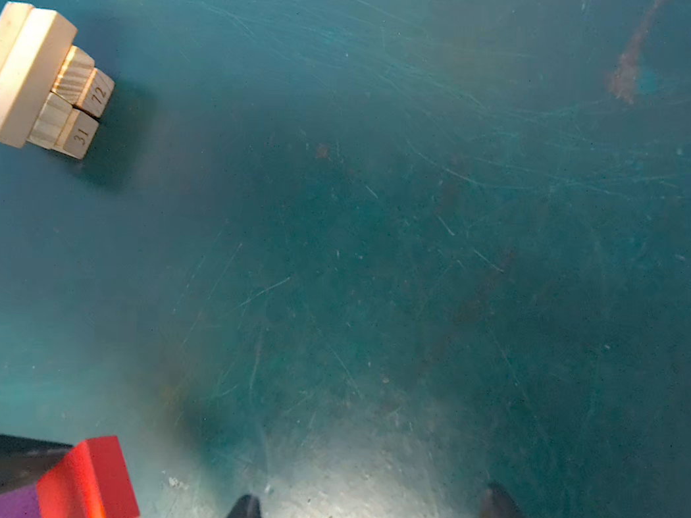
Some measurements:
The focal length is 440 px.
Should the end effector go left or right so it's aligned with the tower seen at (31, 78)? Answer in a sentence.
To bring the tool in line with the tower seen at (31, 78), nudge it left.
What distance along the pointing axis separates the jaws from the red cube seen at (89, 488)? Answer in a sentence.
The remaining forward travel before the fingers are even with the red cube seen at (89, 488) is 44 mm.
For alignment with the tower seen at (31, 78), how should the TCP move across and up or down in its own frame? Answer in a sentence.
It's 176 mm to the left and 62 mm up in the gripper's frame.
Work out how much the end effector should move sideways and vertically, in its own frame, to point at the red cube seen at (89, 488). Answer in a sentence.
Move the gripper 90 mm to the left and 48 mm down.
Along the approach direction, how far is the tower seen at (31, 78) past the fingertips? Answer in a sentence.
The approach depth from the fingertips to the tower seen at (31, 78) is about 205 mm.
